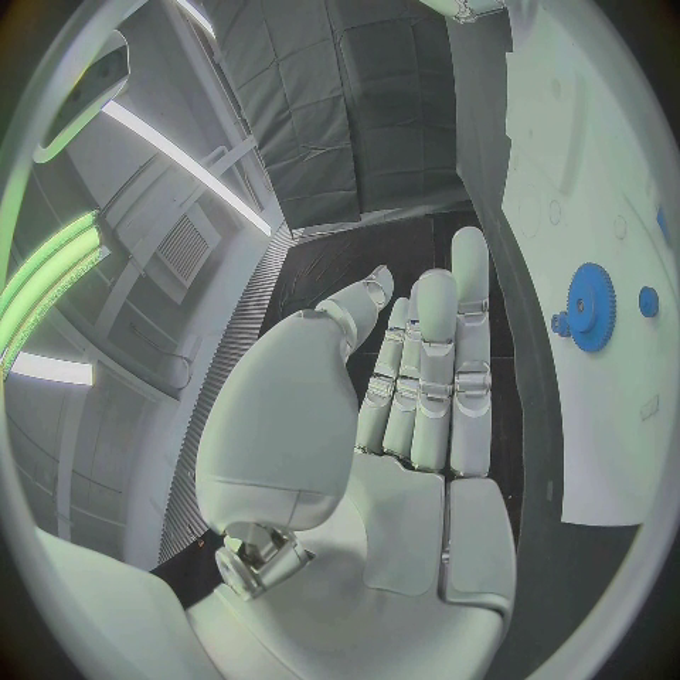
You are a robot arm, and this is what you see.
- true distance point (257, 245) to point (500, 281) (m): 2.1
- Distance (point (452, 170), point (386, 208)) (m): 0.5
- depth order point (257, 245) vs point (386, 208) - farther: point (257, 245)
- range to point (340, 200) (m): 1.2
- dist point (224, 267) to point (340, 200) (m): 1.4
- point (224, 267) camera distance (m): 1.8
- point (500, 281) depth (m): 0.3
- distance from camera to point (452, 170) (m): 0.9
